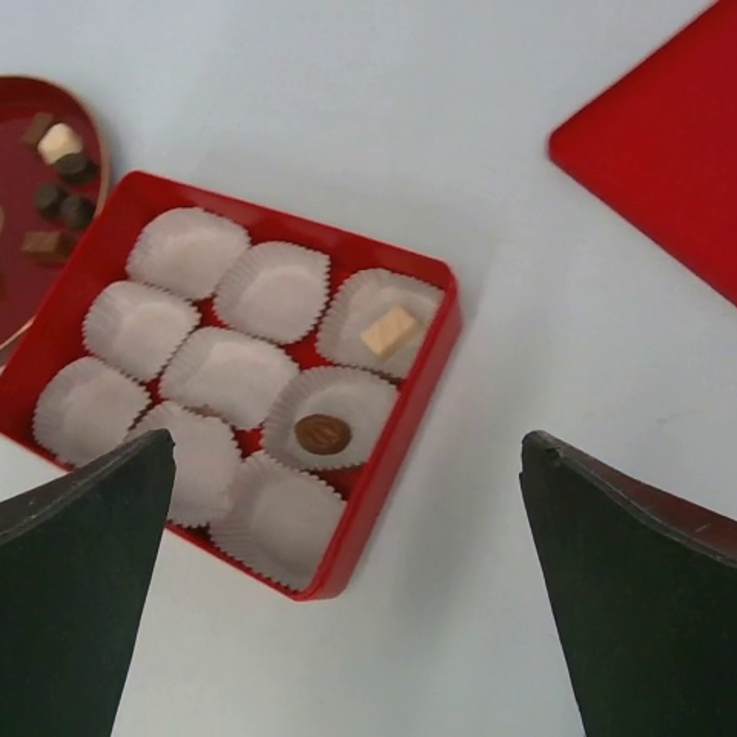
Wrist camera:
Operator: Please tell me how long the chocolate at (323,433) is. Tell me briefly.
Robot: close to 0.03 m
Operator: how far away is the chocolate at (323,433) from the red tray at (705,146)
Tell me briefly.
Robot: About 0.31 m.
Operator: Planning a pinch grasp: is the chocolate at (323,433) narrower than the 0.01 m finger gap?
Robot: no
